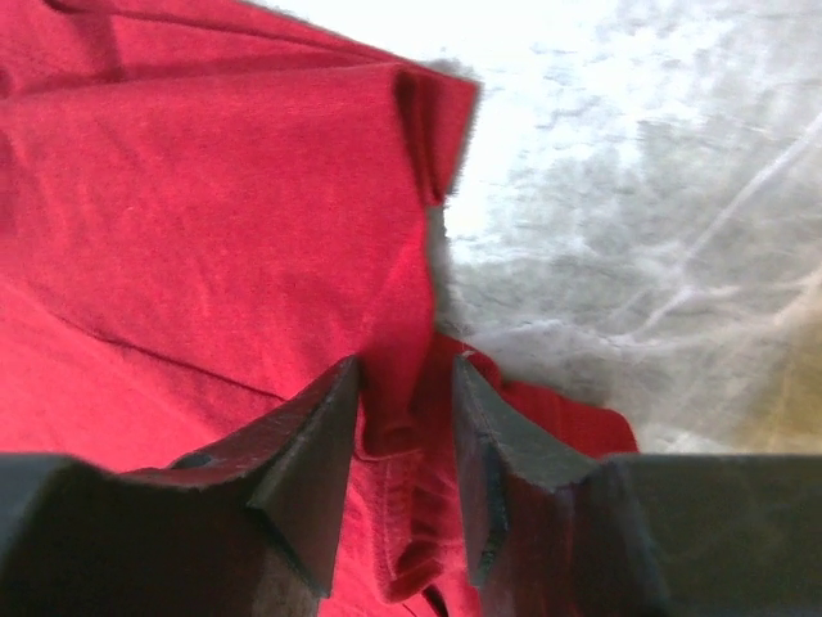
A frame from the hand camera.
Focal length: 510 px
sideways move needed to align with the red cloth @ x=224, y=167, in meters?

left by 0.050 meters

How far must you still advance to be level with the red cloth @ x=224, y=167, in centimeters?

3.9 centimeters

